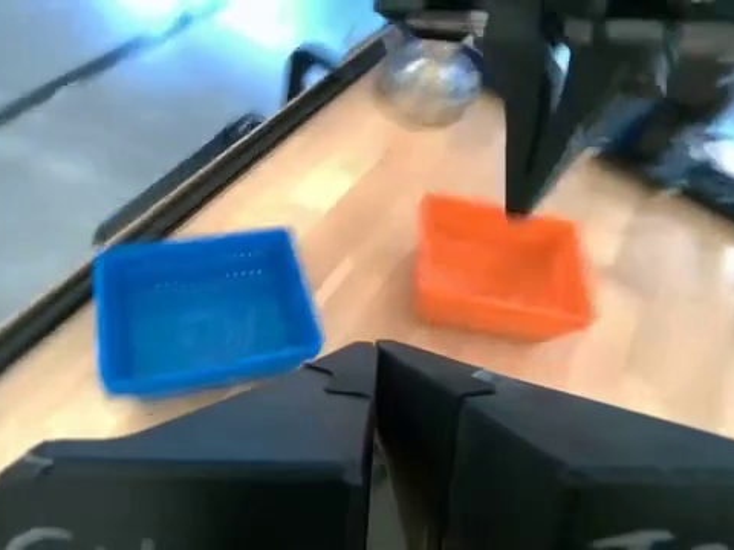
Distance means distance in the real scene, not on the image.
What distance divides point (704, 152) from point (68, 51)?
2044 millimetres

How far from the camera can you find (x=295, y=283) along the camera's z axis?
0.395 metres

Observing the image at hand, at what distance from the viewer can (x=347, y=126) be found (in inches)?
24.07

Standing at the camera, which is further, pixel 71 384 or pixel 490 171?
pixel 490 171

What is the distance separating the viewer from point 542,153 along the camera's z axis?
0.233 metres

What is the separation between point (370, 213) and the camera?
0.540 meters

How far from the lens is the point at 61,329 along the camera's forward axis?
38.7 cm

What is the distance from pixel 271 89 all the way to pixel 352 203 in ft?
5.217

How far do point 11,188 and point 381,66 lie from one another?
51.22 inches

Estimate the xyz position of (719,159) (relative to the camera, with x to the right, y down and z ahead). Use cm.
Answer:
(47.7, -15.7, 70.8)

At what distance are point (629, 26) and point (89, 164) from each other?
5.424ft

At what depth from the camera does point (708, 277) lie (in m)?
0.603

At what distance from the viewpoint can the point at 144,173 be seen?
1534 mm

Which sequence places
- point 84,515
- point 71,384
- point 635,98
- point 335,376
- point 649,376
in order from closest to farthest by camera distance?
1. point 84,515
2. point 335,376
3. point 635,98
4. point 71,384
5. point 649,376

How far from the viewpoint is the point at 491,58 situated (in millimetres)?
233

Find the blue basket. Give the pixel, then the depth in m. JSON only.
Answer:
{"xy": [202, 312], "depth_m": 0.412}

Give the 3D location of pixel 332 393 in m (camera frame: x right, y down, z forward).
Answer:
(-0.005, 0.017, 0.070)

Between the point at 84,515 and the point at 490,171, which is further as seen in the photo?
the point at 490,171
